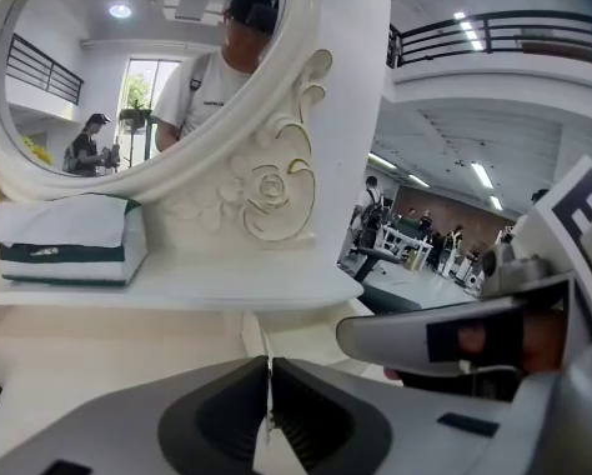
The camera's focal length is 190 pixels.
the point at (314, 274) distance from viewpoint - 10.4 inches
distance camera to the point at (135, 326) - 6.9 inches
Euclidean distance the point at (229, 308) to the point at (108, 371) - 6.3 inches
nearest to cam (the point at (216, 280)|the point at (389, 363)) - the point at (389, 363)
3D distance between the point at (216, 280) and the point at (314, 274) - 5.4 inches
the point at (108, 371) camera distance - 4.2 inches
